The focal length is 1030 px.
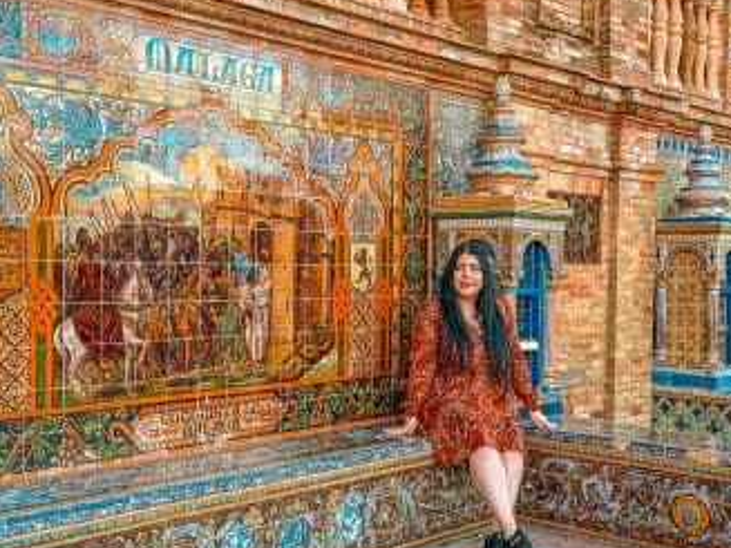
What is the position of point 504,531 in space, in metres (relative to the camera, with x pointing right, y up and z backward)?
(0.72, -1.33, -5.26)

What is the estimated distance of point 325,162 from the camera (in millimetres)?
6021

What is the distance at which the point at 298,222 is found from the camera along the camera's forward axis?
5.90 metres

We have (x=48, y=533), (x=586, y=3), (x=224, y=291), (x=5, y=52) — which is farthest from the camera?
(x=586, y=3)

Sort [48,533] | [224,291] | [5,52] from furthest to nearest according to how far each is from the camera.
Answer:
[224,291] → [5,52] → [48,533]

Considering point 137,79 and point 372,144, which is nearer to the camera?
point 137,79

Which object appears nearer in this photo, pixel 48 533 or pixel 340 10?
pixel 48 533

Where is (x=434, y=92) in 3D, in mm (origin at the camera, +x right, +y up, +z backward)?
(454, 1174, -6675)

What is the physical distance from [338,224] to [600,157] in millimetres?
2763

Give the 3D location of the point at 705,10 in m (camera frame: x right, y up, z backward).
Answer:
(3.06, 2.37, -9.17)

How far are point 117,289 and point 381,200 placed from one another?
1.95 meters

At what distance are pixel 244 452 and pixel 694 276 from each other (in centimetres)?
491

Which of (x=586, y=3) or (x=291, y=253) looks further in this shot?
(x=586, y=3)

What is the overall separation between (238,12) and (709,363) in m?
5.25

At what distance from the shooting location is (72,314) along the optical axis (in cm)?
485

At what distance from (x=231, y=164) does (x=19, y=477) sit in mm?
1926

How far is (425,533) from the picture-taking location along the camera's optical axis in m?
5.60

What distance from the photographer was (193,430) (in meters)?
5.38

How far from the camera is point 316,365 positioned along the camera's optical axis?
6051 mm

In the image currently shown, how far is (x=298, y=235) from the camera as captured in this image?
5909mm

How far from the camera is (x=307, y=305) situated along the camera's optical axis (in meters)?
5.99

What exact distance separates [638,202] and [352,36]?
3.34 m

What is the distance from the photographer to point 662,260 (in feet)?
29.3
